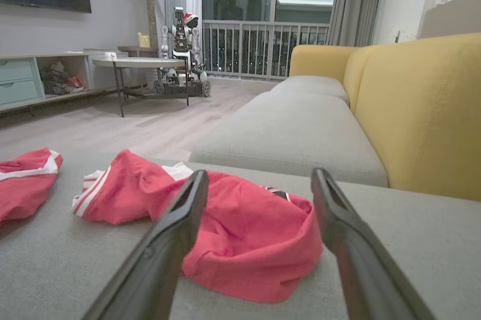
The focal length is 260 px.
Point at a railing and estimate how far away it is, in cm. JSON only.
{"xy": [246, 47], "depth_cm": 404.5}
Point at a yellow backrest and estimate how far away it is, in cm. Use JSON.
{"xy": [469, 102], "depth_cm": 50.3}
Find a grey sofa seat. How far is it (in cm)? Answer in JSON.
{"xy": [292, 133], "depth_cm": 78.3}
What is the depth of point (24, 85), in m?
1.846
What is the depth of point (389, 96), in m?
0.822
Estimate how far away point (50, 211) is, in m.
0.354
